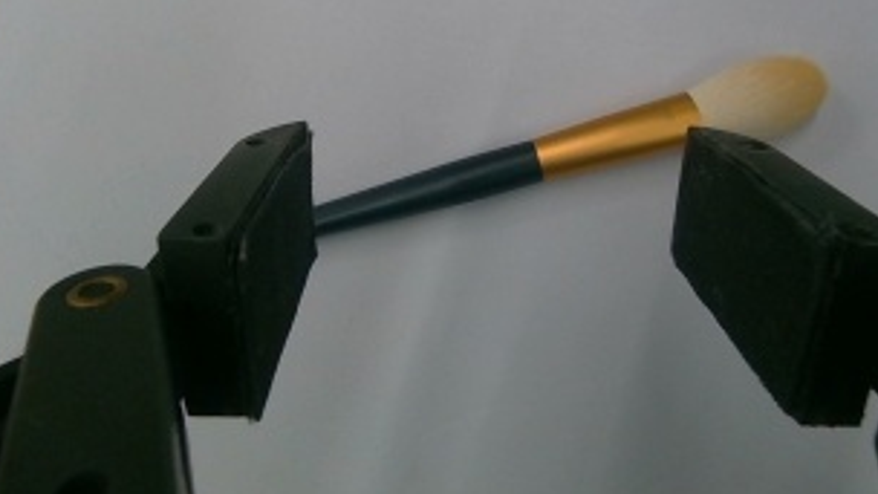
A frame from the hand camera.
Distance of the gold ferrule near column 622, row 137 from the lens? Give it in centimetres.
Roughly 17.6 cm.
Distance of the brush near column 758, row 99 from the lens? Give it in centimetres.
Roughly 16.9 cm.
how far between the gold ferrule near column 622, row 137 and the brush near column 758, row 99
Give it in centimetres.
Roughly 3.7 cm.
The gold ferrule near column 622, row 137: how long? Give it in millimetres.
Roughly 46 mm.
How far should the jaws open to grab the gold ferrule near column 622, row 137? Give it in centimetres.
Roughly 1.3 cm.
